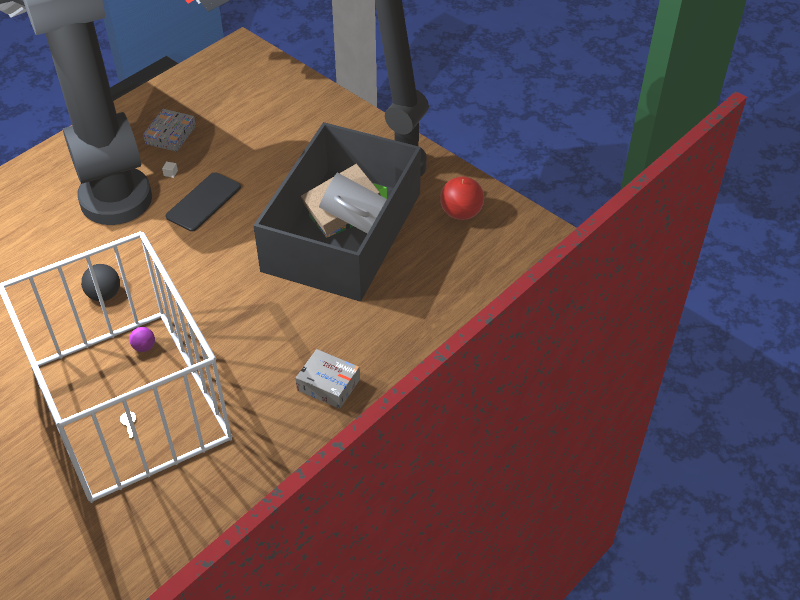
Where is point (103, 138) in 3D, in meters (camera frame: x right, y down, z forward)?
(-0.531, -0.289, 1.949)

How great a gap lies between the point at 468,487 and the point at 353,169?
686 millimetres

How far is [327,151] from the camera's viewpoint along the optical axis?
212.8cm

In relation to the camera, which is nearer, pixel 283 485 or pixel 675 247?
pixel 283 485

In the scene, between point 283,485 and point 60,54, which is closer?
point 283,485

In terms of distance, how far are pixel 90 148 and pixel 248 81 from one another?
50.6 centimetres

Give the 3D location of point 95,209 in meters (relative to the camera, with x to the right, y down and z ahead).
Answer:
(-0.574, -0.170, 2.049)

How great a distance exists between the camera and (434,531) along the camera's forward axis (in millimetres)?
1607

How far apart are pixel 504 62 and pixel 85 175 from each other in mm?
2281

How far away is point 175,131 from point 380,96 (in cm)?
170.1

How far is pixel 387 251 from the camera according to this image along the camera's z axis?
2018mm

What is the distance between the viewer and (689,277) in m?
1.92

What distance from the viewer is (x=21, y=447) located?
1741 mm

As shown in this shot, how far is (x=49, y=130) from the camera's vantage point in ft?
12.14

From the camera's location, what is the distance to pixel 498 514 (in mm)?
1807

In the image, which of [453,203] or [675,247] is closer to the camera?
[675,247]

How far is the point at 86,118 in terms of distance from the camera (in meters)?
1.91
